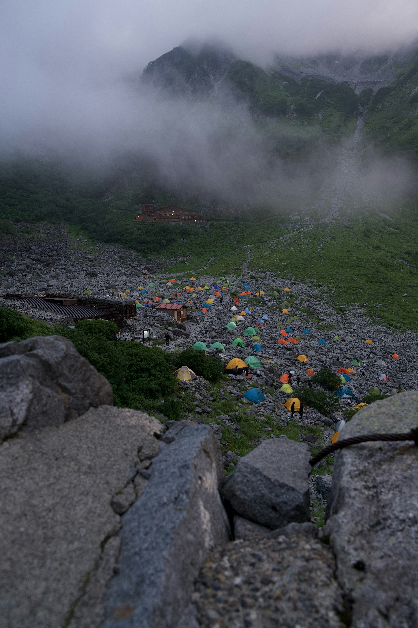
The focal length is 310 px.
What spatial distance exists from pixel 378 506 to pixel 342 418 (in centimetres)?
1584

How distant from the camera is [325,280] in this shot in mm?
60000

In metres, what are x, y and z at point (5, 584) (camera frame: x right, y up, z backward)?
(-2.08, -2.76, -3.13)

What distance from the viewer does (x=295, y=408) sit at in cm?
1806

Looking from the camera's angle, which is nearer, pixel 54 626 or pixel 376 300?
pixel 54 626

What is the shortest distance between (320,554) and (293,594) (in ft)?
2.35

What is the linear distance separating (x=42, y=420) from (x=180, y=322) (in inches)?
1012

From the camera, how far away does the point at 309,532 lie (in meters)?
4.53

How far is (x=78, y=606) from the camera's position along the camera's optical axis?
3.16m

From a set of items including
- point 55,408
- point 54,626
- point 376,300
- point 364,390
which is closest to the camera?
point 54,626

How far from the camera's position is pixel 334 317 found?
4278 cm

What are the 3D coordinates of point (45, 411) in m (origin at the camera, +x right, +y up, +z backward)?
(-2.67, -1.59, -5.00)

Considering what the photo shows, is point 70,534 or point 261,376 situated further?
point 261,376

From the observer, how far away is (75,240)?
75.6m

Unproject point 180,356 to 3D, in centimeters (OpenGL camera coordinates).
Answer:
(-174, -262, -1898)

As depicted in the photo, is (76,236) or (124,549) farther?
(76,236)

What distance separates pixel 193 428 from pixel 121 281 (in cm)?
5025

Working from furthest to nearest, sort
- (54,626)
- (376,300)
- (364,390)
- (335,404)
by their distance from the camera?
(376,300)
(364,390)
(335,404)
(54,626)

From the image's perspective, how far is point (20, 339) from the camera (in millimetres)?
13719

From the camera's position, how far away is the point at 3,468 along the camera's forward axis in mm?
4172

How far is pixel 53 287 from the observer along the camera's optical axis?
43.3 m

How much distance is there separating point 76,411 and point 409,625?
5243 mm

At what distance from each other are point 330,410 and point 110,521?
17535 mm
